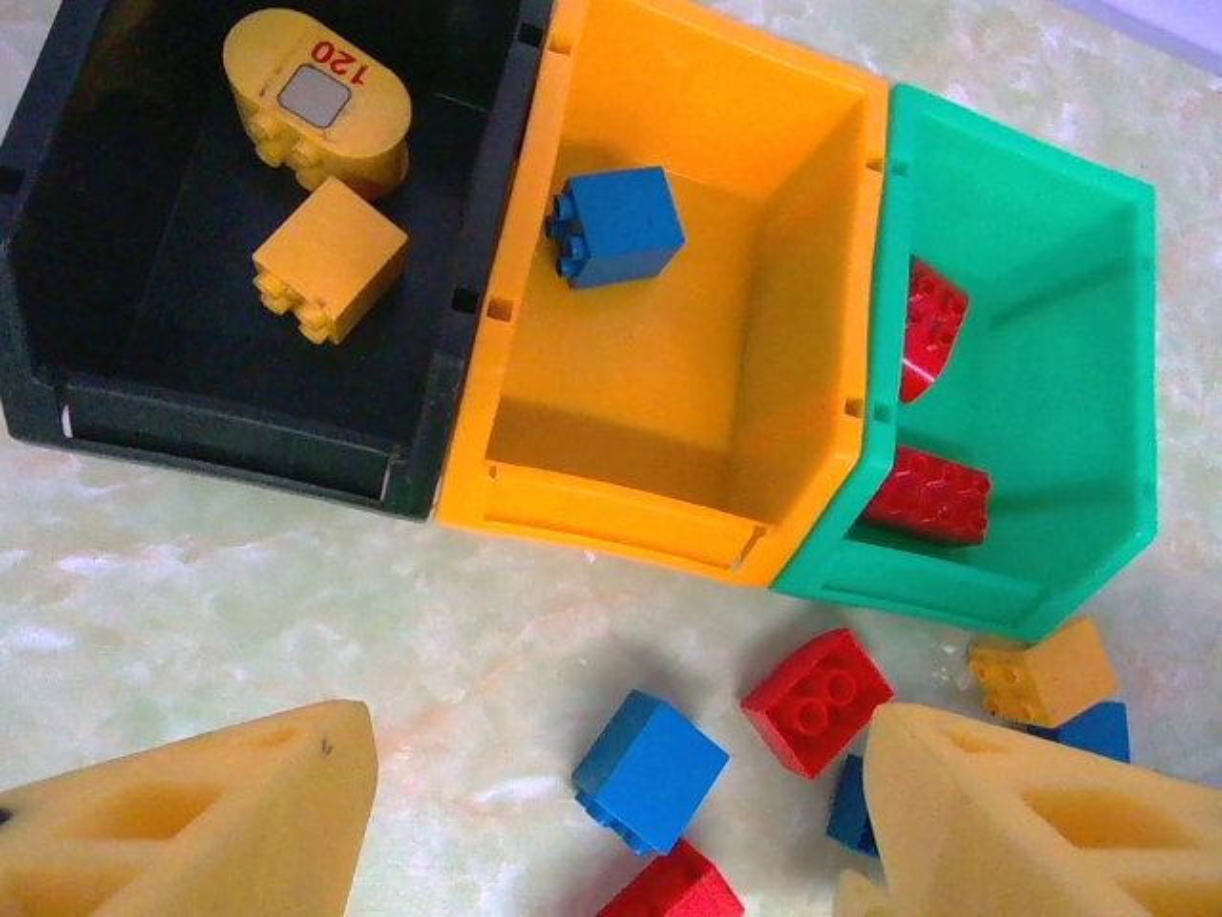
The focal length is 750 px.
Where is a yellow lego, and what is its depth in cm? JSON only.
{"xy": [333, 256], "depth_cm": 24.1}
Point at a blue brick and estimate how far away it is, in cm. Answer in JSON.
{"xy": [646, 772], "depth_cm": 24.5}
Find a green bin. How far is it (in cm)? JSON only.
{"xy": [1041, 400], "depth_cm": 31.3}
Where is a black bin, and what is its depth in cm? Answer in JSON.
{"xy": [142, 348], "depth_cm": 25.0}
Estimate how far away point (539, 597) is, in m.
0.28
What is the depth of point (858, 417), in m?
0.24
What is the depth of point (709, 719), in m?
0.29
